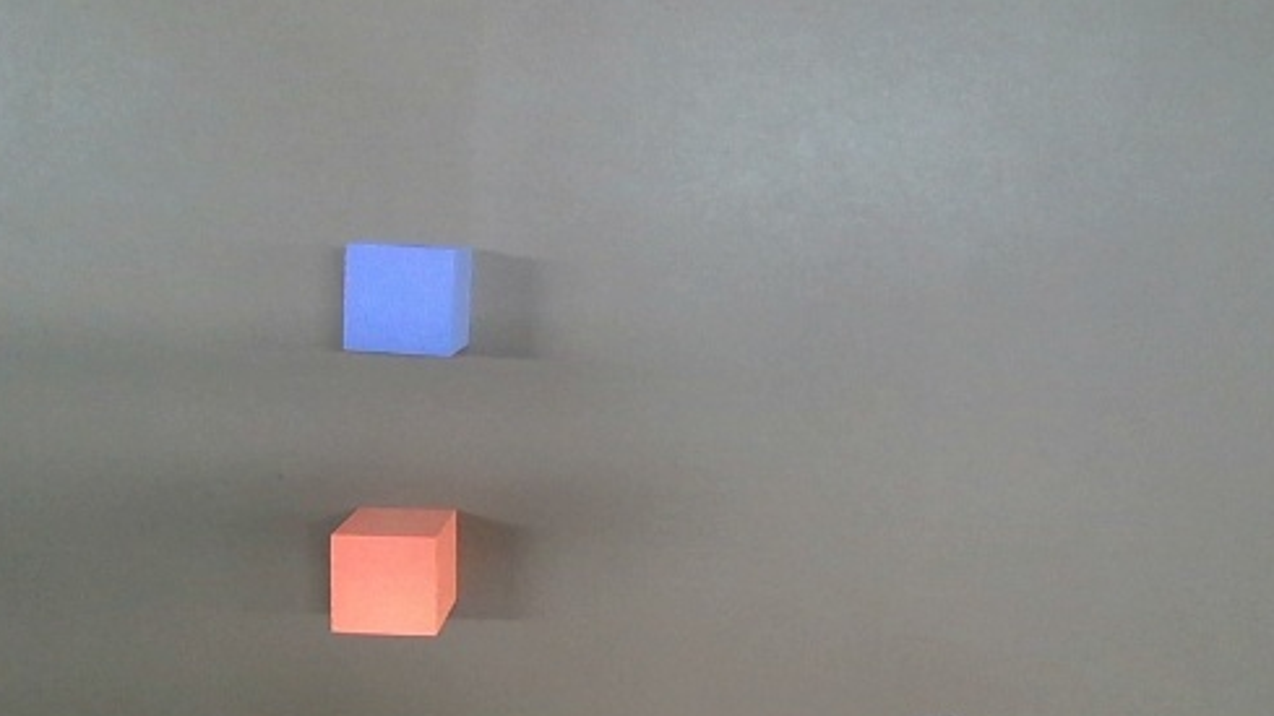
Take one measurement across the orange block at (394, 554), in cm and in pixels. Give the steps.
Physical size ~ 7.5 cm
Edges: (394, 509), (394, 633)
Apparent size = 633 - 509 = 124 px
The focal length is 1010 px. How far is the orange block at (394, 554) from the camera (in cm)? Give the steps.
Depth = focal length * physical size / apparent size = 1010 * 7.5 / 124 = 61.1 cm
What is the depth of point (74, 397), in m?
0.622
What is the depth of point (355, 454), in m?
0.633
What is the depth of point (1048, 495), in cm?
64.6
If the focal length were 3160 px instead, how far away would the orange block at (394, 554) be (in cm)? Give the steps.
Depth = focal length * physical size / apparent size = 3160 * 7.5 / 124 = 191.1 cm
